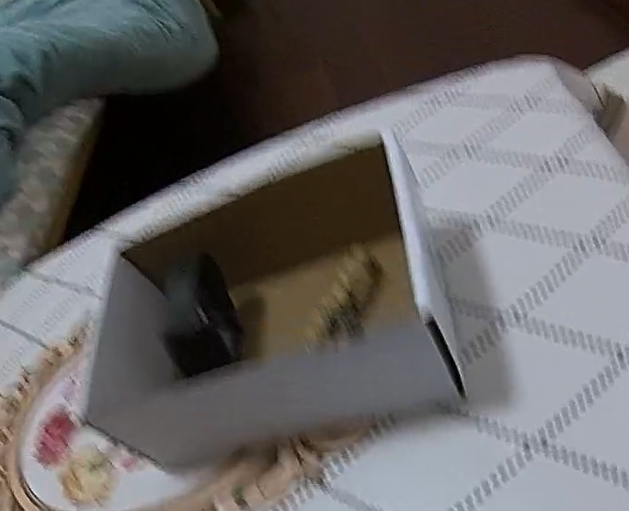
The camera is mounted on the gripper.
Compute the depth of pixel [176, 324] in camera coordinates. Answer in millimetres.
295 millimetres
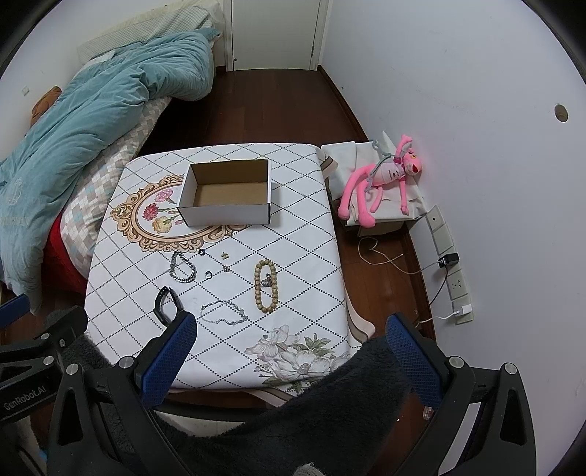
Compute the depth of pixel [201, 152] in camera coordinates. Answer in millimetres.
542 millimetres
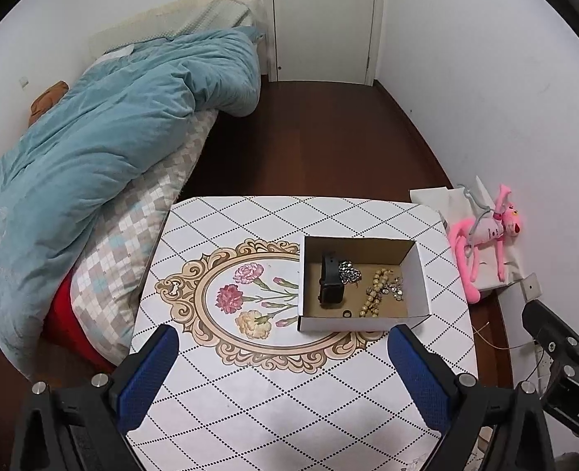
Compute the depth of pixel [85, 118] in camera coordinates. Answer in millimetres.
605 millimetres
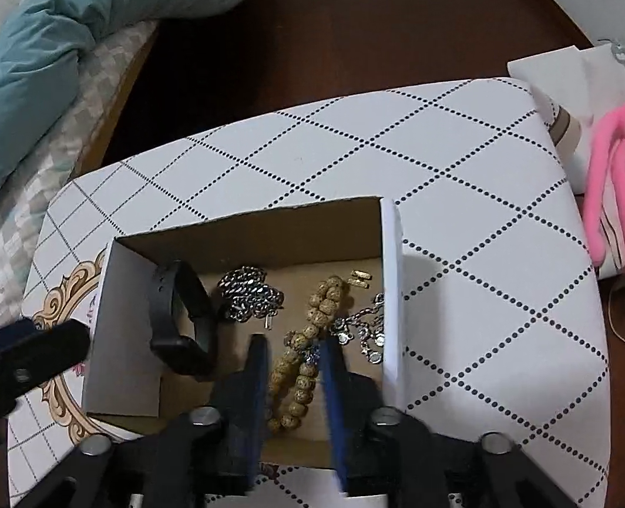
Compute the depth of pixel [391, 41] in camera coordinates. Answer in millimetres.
919 millimetres
